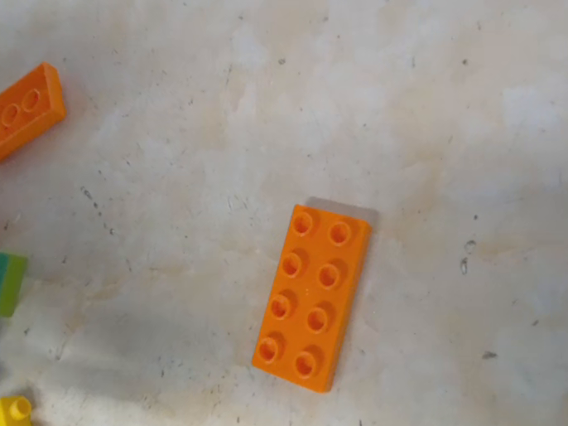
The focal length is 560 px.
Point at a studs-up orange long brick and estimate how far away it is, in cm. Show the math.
Position in the image: (302, 321)
Edges: (272, 288), (349, 308)
Size in pixels = √((349 - 272)² + (308 - 288)²) = 80 px
Actual size ≈ 3.1 cm
Distance from the camera = focal length × actual size / size in pixels = 560 × 3.1 / 80 = 21.7 cm
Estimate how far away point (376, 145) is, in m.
0.227
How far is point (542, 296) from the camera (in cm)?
19.0
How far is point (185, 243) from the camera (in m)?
0.256
